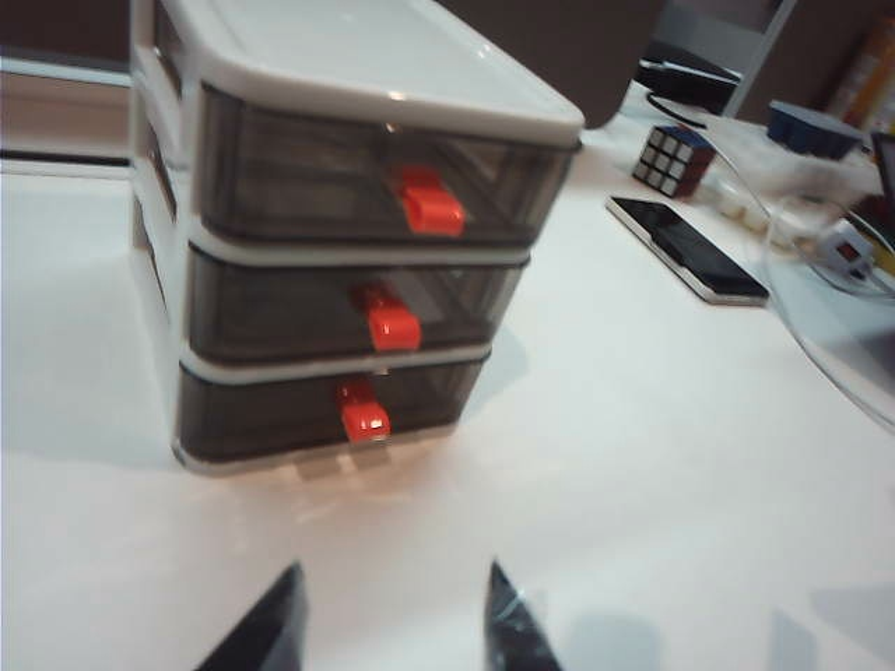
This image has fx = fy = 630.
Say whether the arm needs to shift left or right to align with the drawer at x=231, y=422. left
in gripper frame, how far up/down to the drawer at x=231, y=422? down: 2.7 in
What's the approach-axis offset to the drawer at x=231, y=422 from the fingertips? approximately 5.2 in
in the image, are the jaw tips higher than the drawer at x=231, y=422 no
